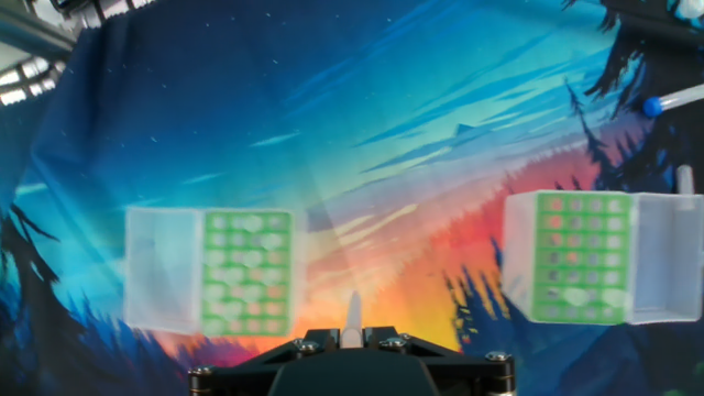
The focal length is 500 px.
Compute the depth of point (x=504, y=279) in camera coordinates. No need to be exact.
Roughly 60 centimeters
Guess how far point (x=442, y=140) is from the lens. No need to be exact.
Roughly 61 centimeters
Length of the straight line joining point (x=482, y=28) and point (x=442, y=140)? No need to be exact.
Roughly 14 centimeters
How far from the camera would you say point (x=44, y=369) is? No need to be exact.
Roughly 63 centimeters
